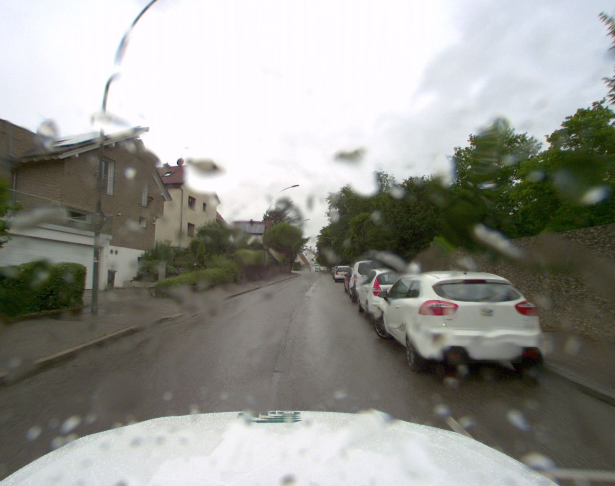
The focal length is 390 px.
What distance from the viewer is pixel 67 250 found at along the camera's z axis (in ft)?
53.3

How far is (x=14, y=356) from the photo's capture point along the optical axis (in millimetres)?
5534

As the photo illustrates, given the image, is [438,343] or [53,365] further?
[53,365]

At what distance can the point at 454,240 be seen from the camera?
81.0 feet

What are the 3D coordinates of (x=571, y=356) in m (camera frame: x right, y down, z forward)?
(4.16, 1.81, 6.69)

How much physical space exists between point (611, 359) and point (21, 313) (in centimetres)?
1289

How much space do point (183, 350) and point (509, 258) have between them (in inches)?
385

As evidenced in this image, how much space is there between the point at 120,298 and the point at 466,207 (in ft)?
100

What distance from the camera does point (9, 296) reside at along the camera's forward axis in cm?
939

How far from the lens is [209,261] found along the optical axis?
25.9 m

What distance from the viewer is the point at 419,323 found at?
572 centimetres

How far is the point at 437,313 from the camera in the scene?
5.02 metres

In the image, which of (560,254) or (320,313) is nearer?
(560,254)

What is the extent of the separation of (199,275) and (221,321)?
457 inches

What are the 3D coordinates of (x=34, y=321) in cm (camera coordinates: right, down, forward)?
(-694, 196, 902)

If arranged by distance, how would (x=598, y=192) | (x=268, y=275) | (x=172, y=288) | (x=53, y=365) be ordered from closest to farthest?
(x=53, y=365) < (x=172, y=288) < (x=598, y=192) < (x=268, y=275)

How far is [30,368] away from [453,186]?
3732 cm

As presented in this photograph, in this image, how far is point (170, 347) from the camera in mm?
7149

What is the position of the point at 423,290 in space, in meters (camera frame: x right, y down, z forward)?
(1.67, 0.71, 6.02)

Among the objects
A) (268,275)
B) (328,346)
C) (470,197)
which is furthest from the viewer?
(268,275)

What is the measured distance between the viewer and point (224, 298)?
1775 centimetres

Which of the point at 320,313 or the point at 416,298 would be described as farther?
the point at 320,313

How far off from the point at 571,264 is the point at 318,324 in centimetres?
579
